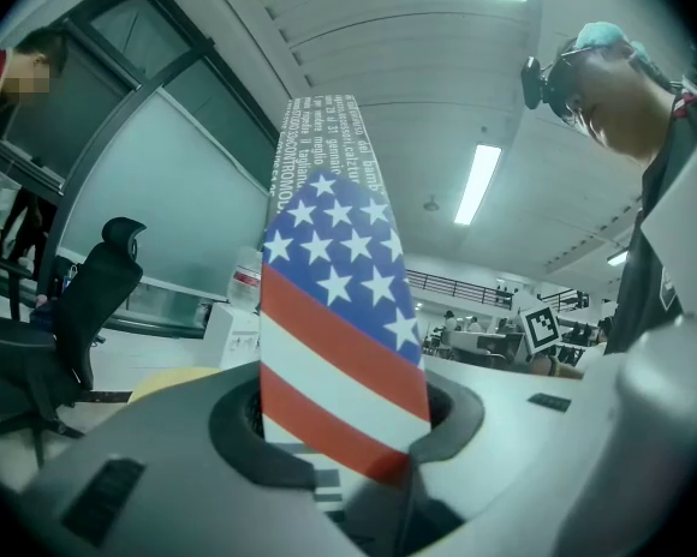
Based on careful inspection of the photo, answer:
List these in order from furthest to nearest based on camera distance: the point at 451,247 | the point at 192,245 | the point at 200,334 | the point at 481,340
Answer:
the point at 451,247, the point at 200,334, the point at 192,245, the point at 481,340

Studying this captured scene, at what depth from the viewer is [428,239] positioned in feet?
11.273

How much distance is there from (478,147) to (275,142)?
194.2cm

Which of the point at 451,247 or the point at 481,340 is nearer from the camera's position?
the point at 481,340

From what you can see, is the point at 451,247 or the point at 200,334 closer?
the point at 200,334

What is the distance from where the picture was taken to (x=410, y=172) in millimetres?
1989

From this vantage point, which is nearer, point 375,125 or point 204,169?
point 204,169

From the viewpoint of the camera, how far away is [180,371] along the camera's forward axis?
0.467 m

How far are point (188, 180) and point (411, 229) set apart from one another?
3.369 metres

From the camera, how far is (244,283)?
3.813ft

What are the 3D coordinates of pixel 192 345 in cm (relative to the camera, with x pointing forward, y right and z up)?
(118.8, -127.7, -57.7)

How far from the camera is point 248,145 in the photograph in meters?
1.389

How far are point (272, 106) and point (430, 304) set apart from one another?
31.663 feet

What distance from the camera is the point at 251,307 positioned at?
123.6 centimetres

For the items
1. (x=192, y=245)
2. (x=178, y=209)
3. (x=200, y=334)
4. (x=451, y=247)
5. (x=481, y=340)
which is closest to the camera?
(x=481, y=340)

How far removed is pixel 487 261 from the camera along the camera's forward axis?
3.377 metres

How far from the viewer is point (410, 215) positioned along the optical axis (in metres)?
2.897

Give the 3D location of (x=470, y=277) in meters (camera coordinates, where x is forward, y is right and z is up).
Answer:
(8.494, 6.265, -0.035)

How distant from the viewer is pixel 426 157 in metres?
1.694

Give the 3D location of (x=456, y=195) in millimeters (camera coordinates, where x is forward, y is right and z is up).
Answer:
(2071, 1422, 1073)

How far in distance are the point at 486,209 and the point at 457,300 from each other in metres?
7.841

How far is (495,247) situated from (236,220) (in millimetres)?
3969

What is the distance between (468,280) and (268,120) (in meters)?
10.071
